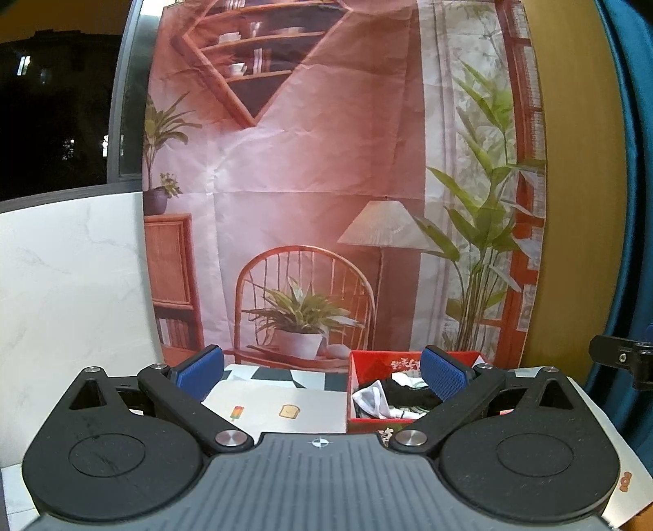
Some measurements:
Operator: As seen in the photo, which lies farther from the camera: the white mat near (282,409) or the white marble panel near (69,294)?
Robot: white marble panel
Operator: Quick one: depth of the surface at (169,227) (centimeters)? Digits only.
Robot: 83.3
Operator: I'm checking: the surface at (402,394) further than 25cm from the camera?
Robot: Yes
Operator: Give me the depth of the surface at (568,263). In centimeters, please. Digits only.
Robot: 66.2
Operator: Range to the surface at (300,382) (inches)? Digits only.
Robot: 29.0
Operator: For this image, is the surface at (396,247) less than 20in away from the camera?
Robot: No
